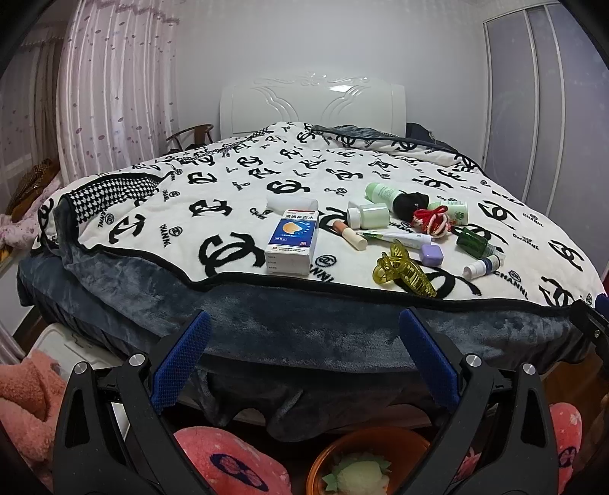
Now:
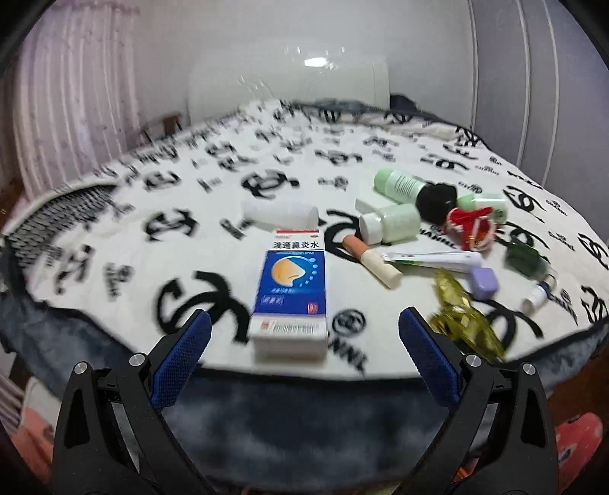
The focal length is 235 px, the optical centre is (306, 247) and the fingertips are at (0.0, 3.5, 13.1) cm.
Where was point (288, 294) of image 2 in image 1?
[290, 237]
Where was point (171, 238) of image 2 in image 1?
[212, 215]
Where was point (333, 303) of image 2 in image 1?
[318, 252]
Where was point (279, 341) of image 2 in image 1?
[282, 261]
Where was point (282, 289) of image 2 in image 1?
[287, 234]
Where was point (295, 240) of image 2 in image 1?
[299, 214]
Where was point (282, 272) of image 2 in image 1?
[288, 227]
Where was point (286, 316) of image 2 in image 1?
[287, 245]
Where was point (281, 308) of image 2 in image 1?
[285, 242]
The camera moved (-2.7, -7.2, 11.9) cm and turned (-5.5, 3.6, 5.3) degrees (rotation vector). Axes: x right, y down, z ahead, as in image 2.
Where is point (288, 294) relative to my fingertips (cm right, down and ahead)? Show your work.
In image 1: (290, 237)
Lens distortion: small
With the camera's turn undone = (290, 237) rotated by (5.5, -3.6, -5.3) degrees = (273, 216)
Disparity in y = 216 − 294 = -78 px
Pixels from centre = 216 − 247 = -31 px
Depth = (focal length × move down − pixels from centre × move ahead) ÷ disparity = (235 × (-7.2) − (-31) × 11.9) ÷ (-78) = (-1692 − (-368.9)) ÷ (-78) = -1323.1 ÷ (-78) = 17.0 cm
Right of the camera = (x − centre x) × depth ÷ focal length = (288 − 306) × 17.0 ÷ 235 = -1.3 cm
Down from the camera = (y − centre y) × depth ÷ focal length = (294 − 247) × 17.0 ÷ 235 = 3.4 cm
From the fingertips = (right, down, depth) − fingertips = (-1.3, 3.4, 17.0) − (0.0, 3.5, 13.1) = (-1.3, -0.1, 3.9) cm
Between the fingers? no
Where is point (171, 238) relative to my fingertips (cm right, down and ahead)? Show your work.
In image 1: (212, 215)
Lens distortion: noticeable, but triangulation still works here
With the camera's turn undone = (212, 215) rotated by (5.5, -3.6, -5.3) degrees = (189, 200)
Disparity in y = 200 − 238 = -38 px
Pixels from centre = 200 − 247 = -47 px
Depth = (focal length × move down − pixels from centre × move ahead) ÷ disparity = (235 × (-7.2) − (-47) × 11.9) ÷ (-38) = (-1692 − (-559.3)) ÷ (-38) = -1132.7 ÷ (-38) = 29.8 cm
Right of the camera ≈ -19.5 cm
Down from the camera ≈ -1.3 cm
From the fingertips = (right, down, depth) − fingertips = (-19.5, -1.3, 29.8) − (0.0, 3.5, 13.1) = (-19.5, -4.8, 16.7) cm
Between the fingers? no
